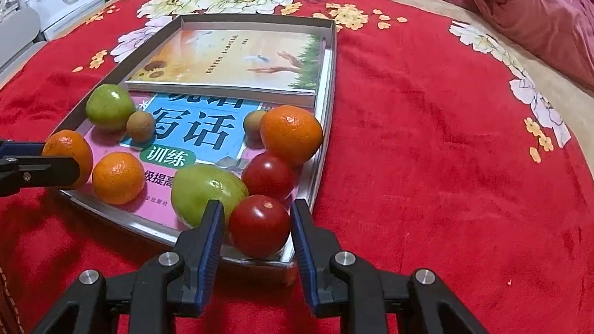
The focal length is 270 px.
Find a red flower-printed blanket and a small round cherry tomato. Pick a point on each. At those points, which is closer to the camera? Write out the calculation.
Red flower-printed blanket: at (453, 170), depth ~ 17.0 cm
Small round cherry tomato: at (261, 224), depth ~ 10.9 cm
Compare the depths: 10.9 < 17.0
Answer: small round cherry tomato
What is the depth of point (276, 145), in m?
0.17
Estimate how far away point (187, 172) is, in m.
0.15
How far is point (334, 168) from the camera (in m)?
0.18
